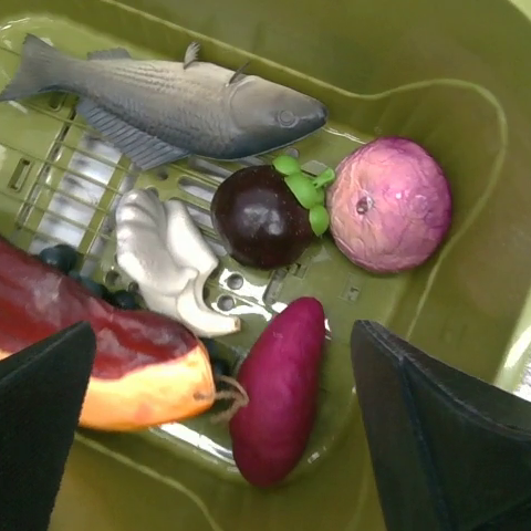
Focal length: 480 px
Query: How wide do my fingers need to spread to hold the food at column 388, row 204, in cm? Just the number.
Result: 6.4
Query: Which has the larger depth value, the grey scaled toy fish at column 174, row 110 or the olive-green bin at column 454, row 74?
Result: grey scaled toy fish
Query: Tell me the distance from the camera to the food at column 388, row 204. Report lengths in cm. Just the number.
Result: 25.6
